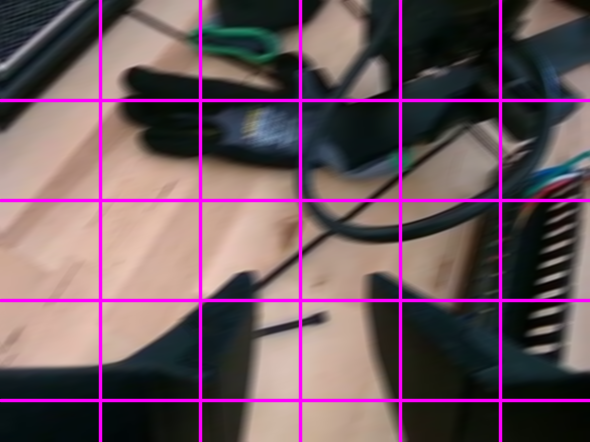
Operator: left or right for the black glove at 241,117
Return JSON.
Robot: {"result": "left"}
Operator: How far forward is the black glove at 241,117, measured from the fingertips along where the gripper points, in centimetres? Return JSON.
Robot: {"result_cm": 23.0}
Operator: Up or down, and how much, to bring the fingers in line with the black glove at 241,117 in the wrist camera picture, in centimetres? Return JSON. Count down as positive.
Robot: {"down_cm": -2.8}
